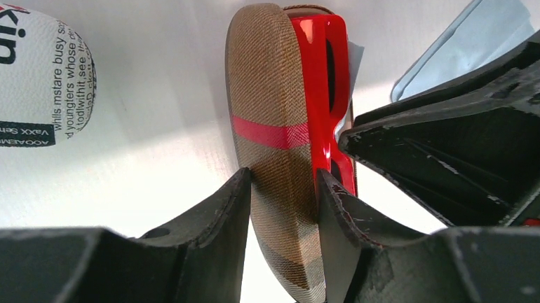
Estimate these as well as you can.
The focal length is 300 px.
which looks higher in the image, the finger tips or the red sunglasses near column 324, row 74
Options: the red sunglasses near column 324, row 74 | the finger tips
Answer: the red sunglasses near column 324, row 74
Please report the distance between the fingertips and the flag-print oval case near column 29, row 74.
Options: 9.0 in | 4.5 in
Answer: 4.5 in
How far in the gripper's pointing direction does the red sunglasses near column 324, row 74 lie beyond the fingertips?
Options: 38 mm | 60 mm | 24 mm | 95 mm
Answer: 38 mm
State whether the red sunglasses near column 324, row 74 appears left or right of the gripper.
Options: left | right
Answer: right
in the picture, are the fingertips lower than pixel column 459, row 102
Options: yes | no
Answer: yes
